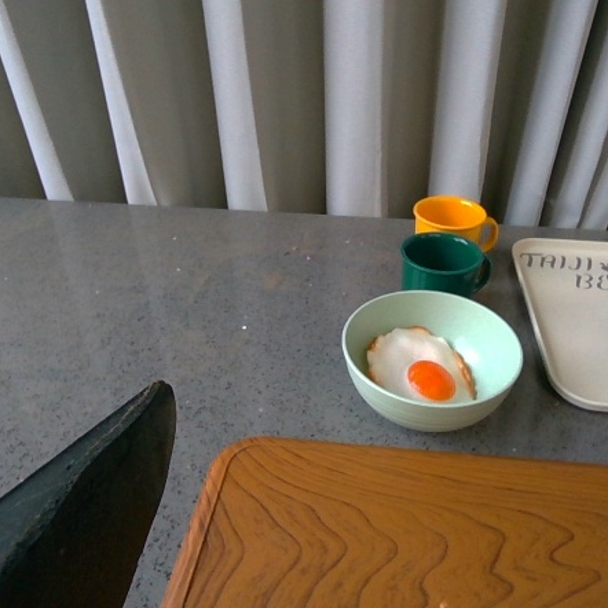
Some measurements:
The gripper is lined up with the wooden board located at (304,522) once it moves 30 millimeters left and 208 millimeters down.
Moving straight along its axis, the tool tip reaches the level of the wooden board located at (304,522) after 129 millimeters.
